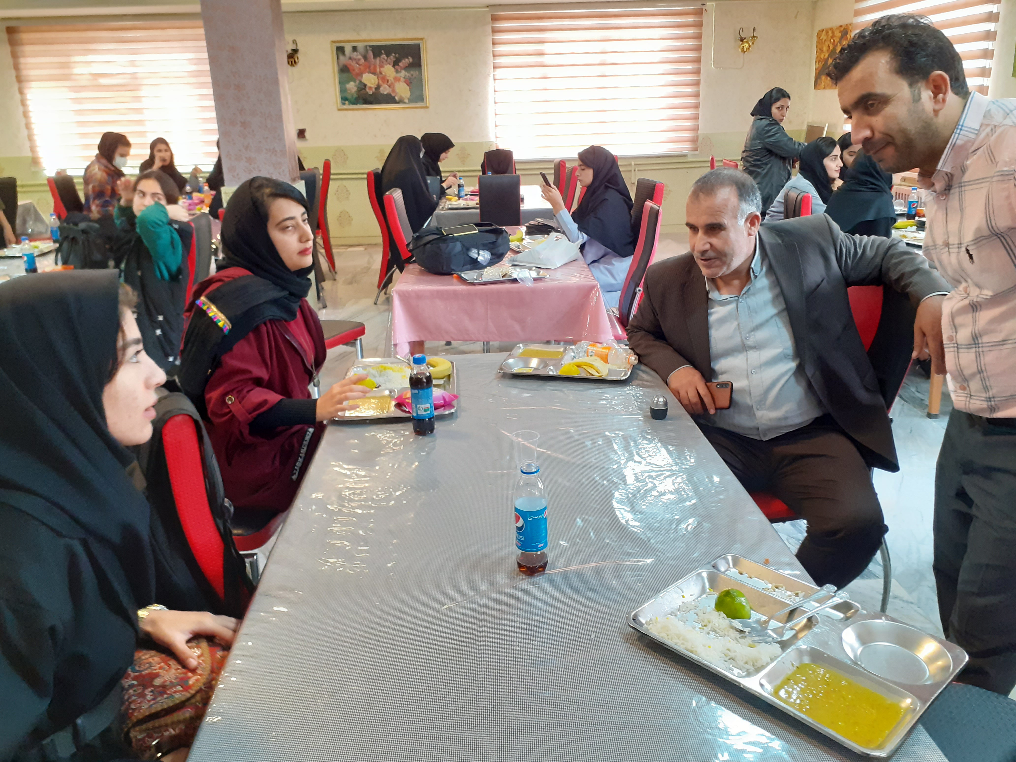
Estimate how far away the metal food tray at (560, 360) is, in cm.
197.4
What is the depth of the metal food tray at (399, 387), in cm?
179.9
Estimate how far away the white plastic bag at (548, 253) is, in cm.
331.6
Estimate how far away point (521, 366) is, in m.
1.991
